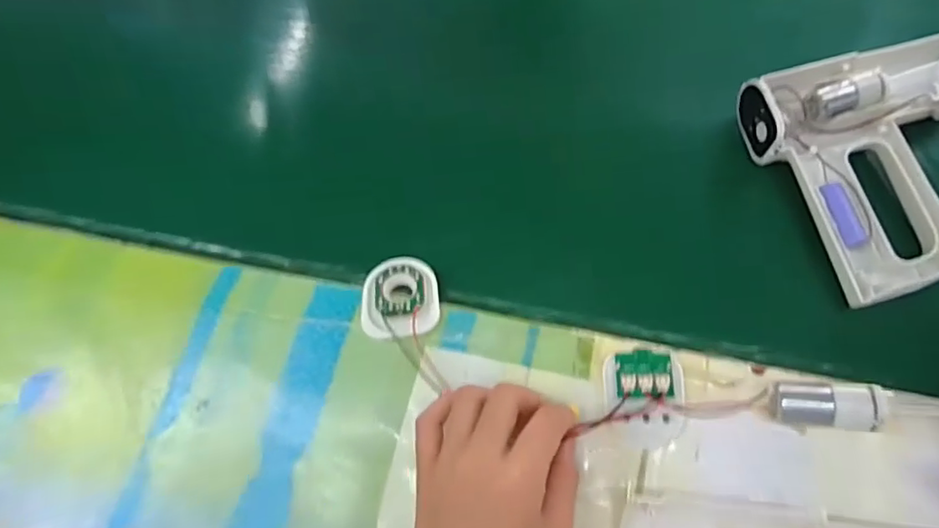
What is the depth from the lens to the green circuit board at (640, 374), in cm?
34.8
